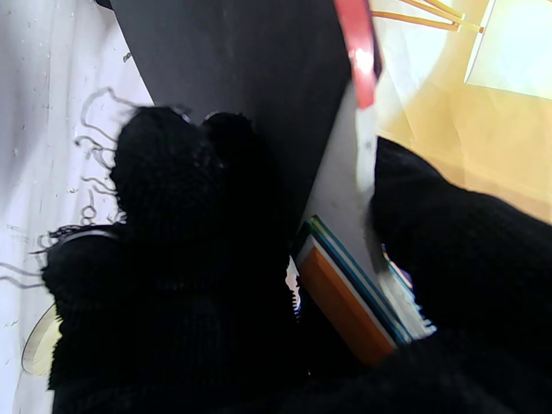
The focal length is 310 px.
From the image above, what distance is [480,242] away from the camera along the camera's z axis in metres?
0.06

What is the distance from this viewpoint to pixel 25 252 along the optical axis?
0.783ft

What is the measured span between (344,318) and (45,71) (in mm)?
233

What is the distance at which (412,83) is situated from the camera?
0.59 metres

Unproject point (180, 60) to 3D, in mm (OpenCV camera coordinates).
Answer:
(-40, -61, 128)

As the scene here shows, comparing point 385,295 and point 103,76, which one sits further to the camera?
point 103,76

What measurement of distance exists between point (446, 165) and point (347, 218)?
566 mm

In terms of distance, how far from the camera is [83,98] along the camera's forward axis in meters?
0.24

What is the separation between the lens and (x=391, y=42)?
0.61 metres

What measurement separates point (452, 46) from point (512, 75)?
11.7 cm

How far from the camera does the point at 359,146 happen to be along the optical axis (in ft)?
0.23

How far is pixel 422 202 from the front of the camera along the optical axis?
73 millimetres

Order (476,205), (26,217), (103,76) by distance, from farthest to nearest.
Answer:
(103,76), (26,217), (476,205)

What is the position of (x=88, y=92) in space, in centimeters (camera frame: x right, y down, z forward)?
(-14.8, -9.0, 24.1)

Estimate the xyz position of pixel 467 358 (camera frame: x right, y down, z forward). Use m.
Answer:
(0.035, 0.028, 0.058)

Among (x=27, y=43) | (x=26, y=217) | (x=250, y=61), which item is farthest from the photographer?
(x=26, y=217)

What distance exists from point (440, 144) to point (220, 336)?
602 mm

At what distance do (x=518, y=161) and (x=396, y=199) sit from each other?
2.067ft

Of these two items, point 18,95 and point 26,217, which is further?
point 26,217

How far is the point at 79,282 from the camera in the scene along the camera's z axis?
0.07 metres

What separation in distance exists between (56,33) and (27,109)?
52 mm

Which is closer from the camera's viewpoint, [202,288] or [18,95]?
[202,288]

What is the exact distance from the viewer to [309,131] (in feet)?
0.26
